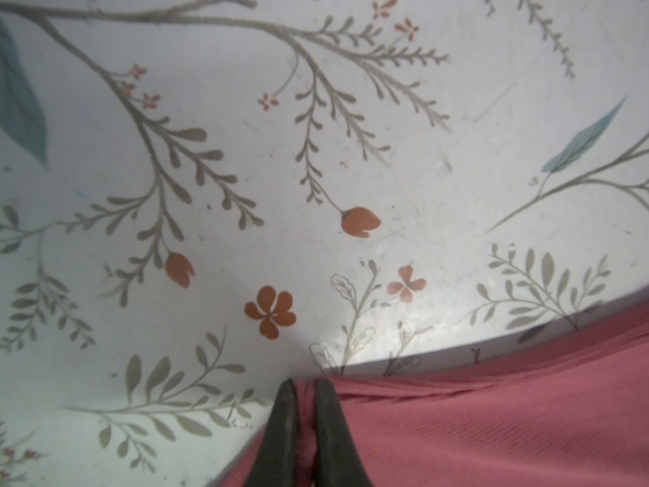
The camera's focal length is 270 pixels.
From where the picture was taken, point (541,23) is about 3.0 inches away.
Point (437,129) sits 3.2 inches from the camera.
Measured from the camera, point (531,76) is 3.1 inches away.
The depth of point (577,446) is 4.6 inches.
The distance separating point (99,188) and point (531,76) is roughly 4.9 inches.
